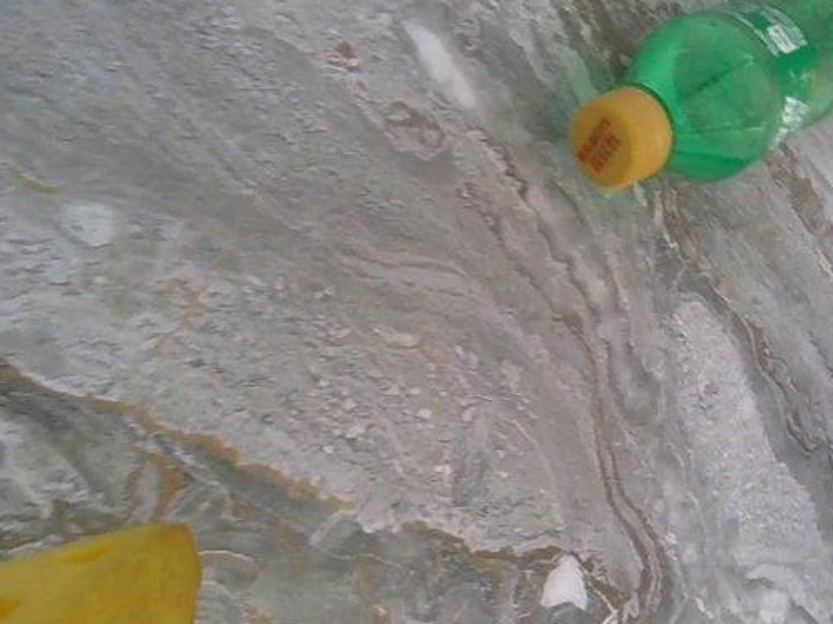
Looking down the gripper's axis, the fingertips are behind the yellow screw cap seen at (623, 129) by 5.4 inches.
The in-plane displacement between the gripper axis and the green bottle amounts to 2.8 inches to the right and 1.9 inches up.
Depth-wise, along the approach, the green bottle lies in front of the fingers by 6.4 inches.
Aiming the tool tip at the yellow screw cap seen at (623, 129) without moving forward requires 1.2 inches to the right and 1.4 inches up.
